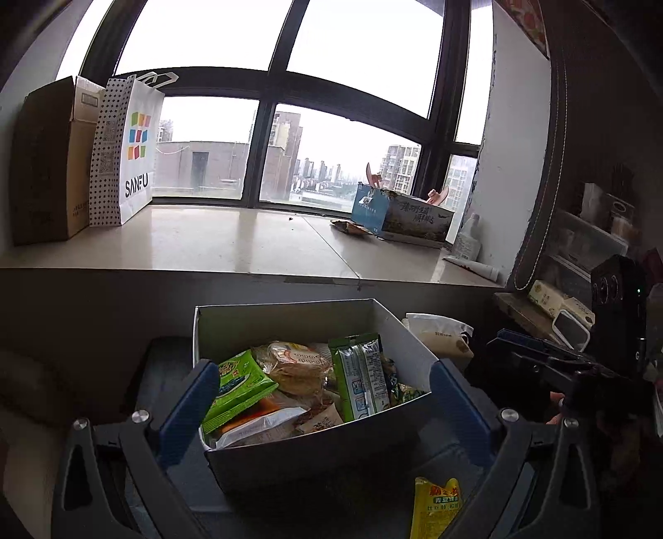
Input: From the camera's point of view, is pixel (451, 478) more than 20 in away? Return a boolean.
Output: False
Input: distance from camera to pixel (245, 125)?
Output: About 0.740 m
